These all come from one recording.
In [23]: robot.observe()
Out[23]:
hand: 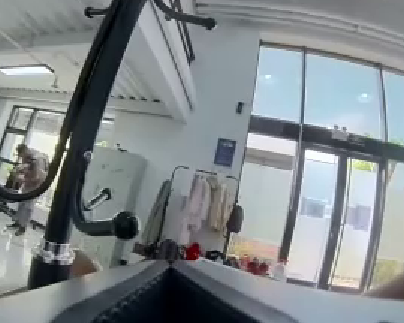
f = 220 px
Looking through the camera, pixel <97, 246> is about 3.1 m away.
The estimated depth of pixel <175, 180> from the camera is 3.5 m.
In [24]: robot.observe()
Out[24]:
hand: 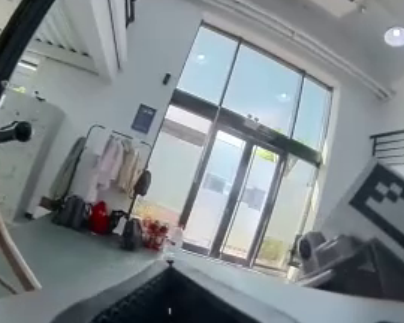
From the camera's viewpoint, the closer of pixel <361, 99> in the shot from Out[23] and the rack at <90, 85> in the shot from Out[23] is the rack at <90, 85> in the shot from Out[23].
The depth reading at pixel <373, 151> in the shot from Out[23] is 3.7 m.
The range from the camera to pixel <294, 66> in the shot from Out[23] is 4.2 m.
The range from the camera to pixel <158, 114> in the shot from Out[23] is 3.8 m.
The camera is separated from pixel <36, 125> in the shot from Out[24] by 2.7 m.
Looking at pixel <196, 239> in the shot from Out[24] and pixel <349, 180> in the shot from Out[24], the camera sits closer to pixel <196, 239> in the shot from Out[24].
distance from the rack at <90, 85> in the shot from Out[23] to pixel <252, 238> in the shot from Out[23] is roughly 3.7 m
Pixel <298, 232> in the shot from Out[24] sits 4.7 m from the camera.
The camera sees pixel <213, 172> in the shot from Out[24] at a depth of 4.2 m.
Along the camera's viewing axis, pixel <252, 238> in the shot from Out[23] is 3.5 m out.
